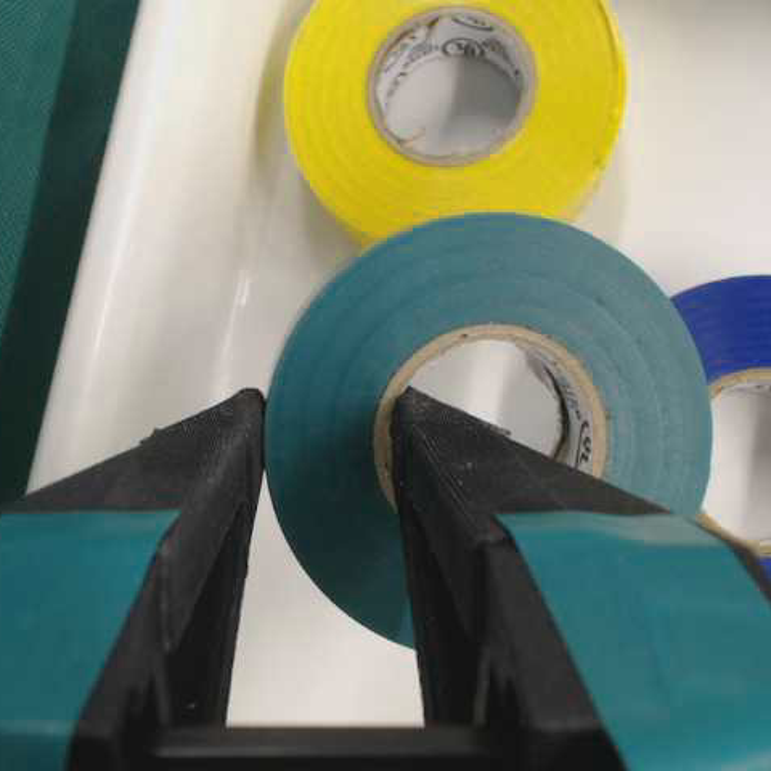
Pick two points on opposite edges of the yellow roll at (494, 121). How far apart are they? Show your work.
Actual size ≈ 6.9 cm
Edges: (286, 121), (620, 121)
Apparent size = 620 − 286 = 334 px
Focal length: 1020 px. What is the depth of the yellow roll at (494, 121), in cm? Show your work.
Depth = focal length × actual size ÷ apparent size = 1020 × 6.9 ÷ 334 = 21.1 cm
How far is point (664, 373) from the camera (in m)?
0.14
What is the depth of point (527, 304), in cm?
14.4
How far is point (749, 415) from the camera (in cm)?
21.3
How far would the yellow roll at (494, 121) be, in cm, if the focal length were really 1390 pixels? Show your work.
Depth = focal length × actual size ÷ apparent size = 1390 × 6.9 ÷ 334 = 28.7 cm
